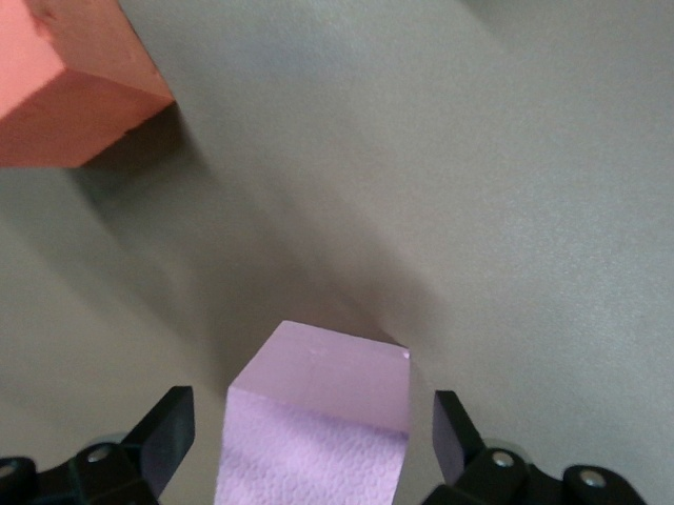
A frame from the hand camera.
If this photo were rotated 90 degrees counterclockwise, would the pink block at pixel (80,81) be above or below the lilac block at pixel (317,415)?
[A] below
[B] above
=> A
If the arm must grab whichever item is horizontally nearer the right edge of the image, which does it take, the lilac block at pixel (317,415) or the pink block at pixel (80,81)?
[A] the pink block
[B] the lilac block
=> B
A curtain is lowered over the photo from its top edge. Which of the pink block at pixel (80,81) or the lilac block at pixel (317,415) gets covered first?
[A] the pink block
[B] the lilac block
=> A
